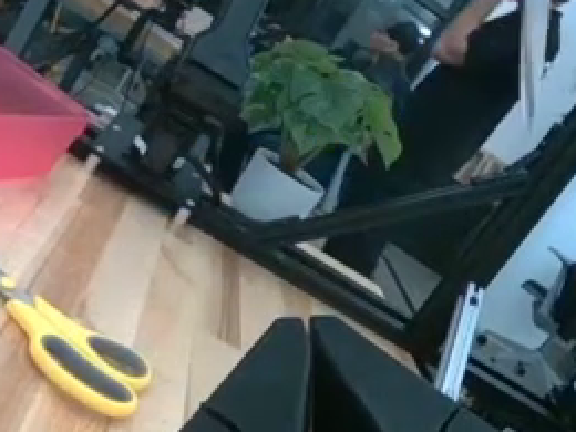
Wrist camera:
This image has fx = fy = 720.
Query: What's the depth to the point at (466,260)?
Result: I'd say 80.2cm.
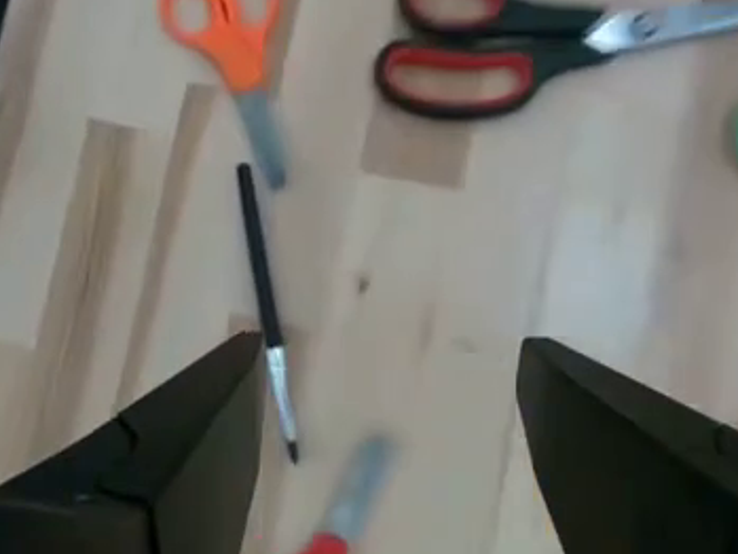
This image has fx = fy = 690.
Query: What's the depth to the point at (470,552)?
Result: I'd say 30.2cm.
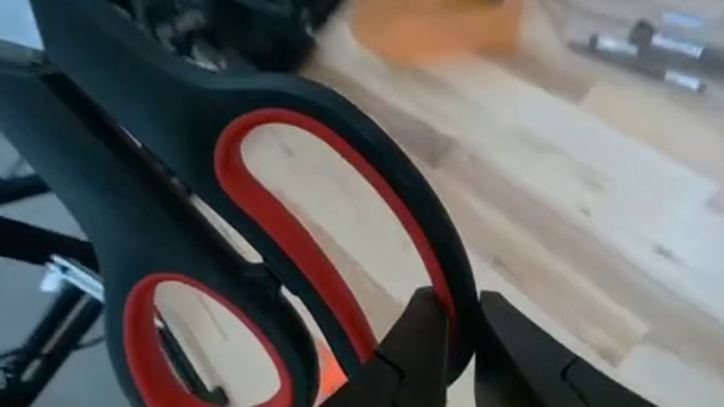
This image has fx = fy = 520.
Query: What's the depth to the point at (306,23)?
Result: I'd say 71.1cm.
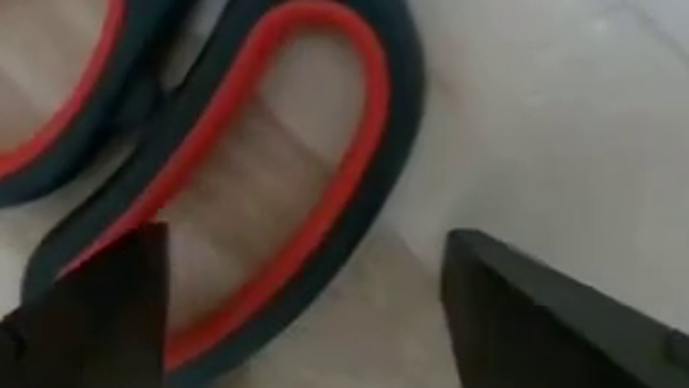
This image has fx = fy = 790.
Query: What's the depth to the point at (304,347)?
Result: I'd say 12.1cm.
